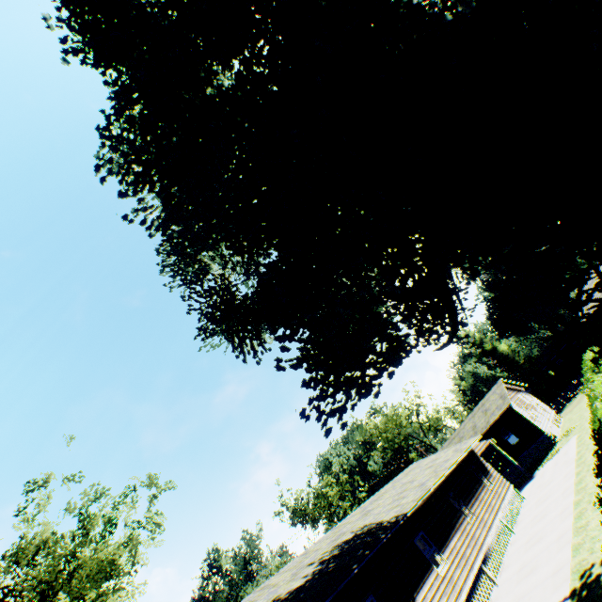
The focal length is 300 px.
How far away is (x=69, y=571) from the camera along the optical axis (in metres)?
19.7

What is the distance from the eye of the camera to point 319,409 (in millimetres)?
12312

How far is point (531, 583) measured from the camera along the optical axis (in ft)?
39.2

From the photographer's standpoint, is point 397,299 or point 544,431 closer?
point 397,299

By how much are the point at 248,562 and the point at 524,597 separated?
87601 millimetres

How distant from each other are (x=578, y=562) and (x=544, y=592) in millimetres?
1698

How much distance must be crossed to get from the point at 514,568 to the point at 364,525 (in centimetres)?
710

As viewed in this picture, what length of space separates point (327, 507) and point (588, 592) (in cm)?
5608

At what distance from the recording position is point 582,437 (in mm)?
21656

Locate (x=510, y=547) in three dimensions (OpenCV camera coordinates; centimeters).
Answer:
(1178, 1389, 1694)

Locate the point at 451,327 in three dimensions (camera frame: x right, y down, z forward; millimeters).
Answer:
(5666, 1006, 11297)

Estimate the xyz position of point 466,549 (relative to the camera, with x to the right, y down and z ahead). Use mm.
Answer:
(8492, 12799, 15484)

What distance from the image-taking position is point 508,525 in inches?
730

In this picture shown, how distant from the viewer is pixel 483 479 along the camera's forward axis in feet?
77.8

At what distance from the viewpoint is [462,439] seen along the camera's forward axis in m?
33.8

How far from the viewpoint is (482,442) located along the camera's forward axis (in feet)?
86.3

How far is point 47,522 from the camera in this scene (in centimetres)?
1466

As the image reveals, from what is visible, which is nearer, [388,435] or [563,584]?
[563,584]

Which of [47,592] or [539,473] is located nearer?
[47,592]

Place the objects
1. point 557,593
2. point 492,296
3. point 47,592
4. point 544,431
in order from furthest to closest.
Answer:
point 492,296 → point 544,431 → point 47,592 → point 557,593

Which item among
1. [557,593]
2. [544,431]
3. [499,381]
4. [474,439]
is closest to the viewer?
[557,593]

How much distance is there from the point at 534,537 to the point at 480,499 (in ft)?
14.5

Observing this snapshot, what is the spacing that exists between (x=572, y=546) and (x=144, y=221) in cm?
2191
